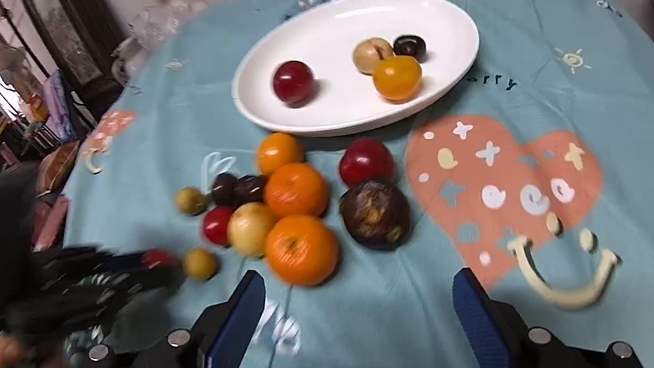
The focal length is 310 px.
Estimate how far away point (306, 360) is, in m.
0.171
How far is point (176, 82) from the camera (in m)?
0.414
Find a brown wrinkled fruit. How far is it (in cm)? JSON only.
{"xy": [376, 213], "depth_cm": 18.4}
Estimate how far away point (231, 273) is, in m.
0.214
